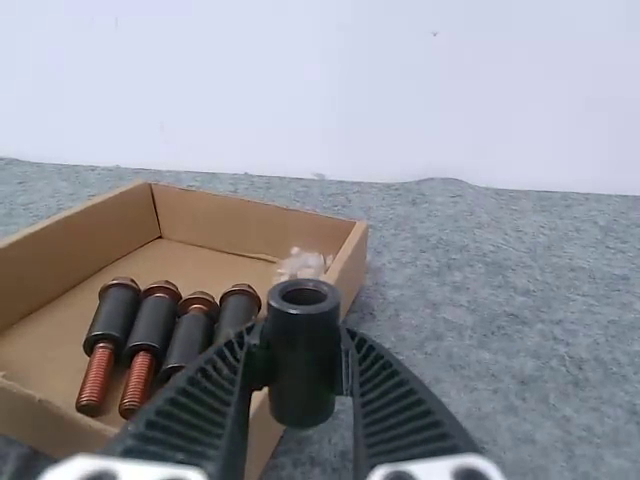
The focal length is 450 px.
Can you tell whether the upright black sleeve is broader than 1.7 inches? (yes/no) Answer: no
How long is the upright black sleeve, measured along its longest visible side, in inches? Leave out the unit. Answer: 1.5
